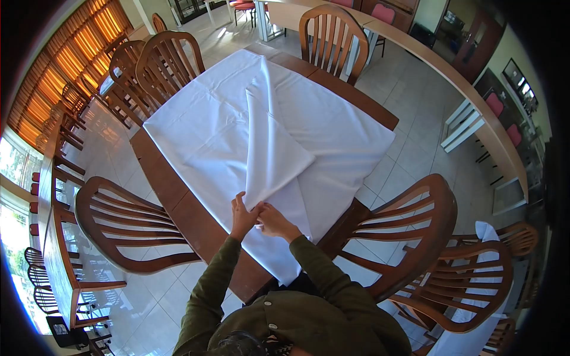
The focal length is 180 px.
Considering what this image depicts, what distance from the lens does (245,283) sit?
0.528m

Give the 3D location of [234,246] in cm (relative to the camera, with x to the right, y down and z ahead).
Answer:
(-10.2, 14.7, 40.2)

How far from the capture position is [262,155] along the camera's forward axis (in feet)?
2.058

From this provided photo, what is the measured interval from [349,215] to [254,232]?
0.538 m

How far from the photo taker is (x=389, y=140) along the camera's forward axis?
25.04 inches

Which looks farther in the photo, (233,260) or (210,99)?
(210,99)

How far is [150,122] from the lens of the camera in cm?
74.9

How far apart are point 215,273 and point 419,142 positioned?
1.972m

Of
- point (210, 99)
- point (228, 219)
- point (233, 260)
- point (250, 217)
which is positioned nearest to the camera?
point (233, 260)

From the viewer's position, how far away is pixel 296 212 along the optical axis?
0.573 metres

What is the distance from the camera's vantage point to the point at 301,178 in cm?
60.7

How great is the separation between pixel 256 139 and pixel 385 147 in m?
0.504

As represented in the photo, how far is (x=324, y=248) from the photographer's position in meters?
0.834

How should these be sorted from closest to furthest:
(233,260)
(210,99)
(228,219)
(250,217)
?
(233,260), (250,217), (228,219), (210,99)

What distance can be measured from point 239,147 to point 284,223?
340 mm

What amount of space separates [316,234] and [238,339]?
417 millimetres

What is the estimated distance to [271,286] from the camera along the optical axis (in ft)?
1.712

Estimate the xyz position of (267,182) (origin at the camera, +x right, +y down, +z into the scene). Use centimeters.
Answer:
(-3.6, -0.5, 58.8)

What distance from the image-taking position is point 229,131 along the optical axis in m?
0.687

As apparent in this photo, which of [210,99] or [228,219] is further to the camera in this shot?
[210,99]

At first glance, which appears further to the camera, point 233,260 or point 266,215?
point 266,215

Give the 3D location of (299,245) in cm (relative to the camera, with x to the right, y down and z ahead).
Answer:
(5.0, 14.9, 42.6)

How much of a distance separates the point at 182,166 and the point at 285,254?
50.0 centimetres
